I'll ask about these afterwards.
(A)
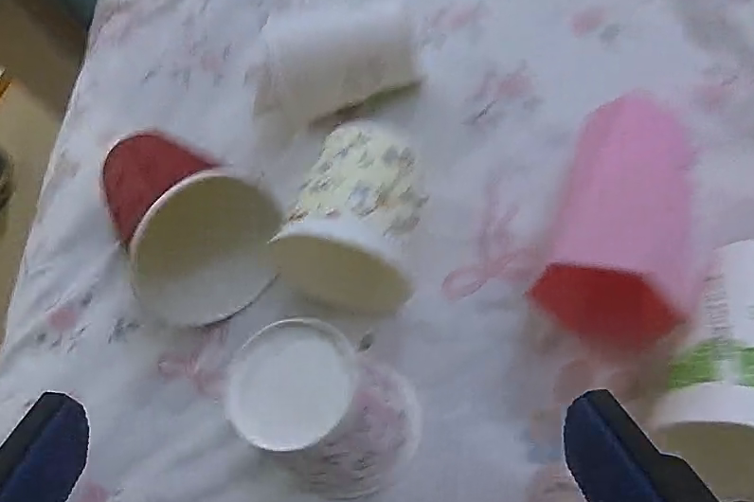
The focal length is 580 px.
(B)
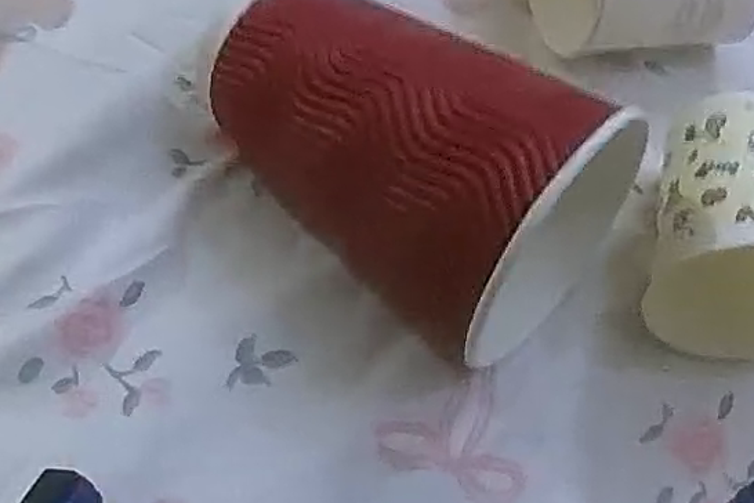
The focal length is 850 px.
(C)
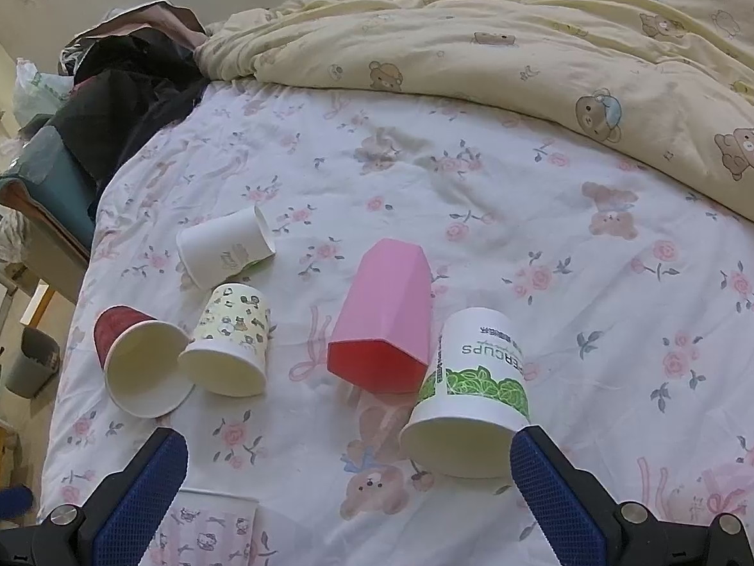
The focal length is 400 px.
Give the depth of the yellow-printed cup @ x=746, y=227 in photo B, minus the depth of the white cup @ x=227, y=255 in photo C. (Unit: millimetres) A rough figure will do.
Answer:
-119mm
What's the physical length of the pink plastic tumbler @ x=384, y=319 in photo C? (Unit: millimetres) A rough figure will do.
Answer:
Approximately 109mm
